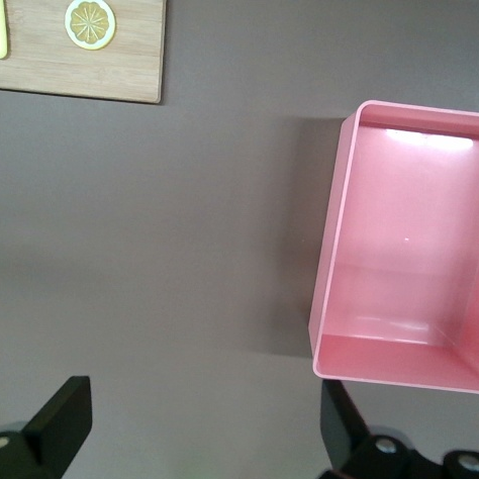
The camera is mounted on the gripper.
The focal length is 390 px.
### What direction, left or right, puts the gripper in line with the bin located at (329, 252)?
right

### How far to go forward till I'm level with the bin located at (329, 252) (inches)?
12.0

